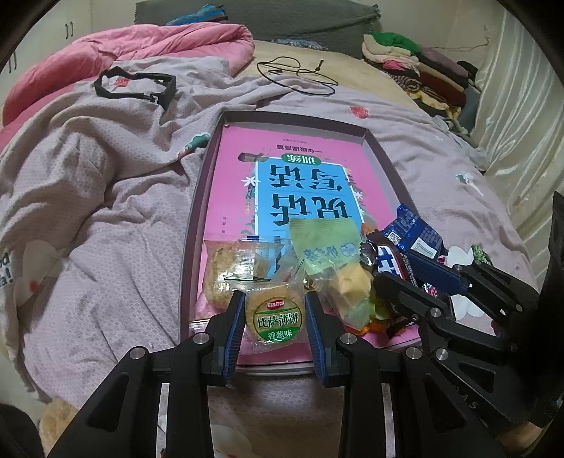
Q1. Range to the shallow box lid @ (197,211)?
A1. Somewhere near 180 mm.

Q2. Which object lies further away from the lens, the round cracker packet @ (275,322) or the green packet @ (324,242)?
A2. The green packet, by depth.

Q3. whats closer to the camera the surface at (188,322) or the surface at (212,120)
A3. The nearer one is the surface at (188,322).

Q4. What's the range from the camera to the surface at (415,91)?
A4. I'd say 1060 mm.

Q5. What is the distance between the camera and the surface at (272,341)?
A5. Maybe 108 mm.

Q6. Which is closest to the camera between the surface at (222,370) and the surface at (332,391)?
A6. The closer one is the surface at (222,370).

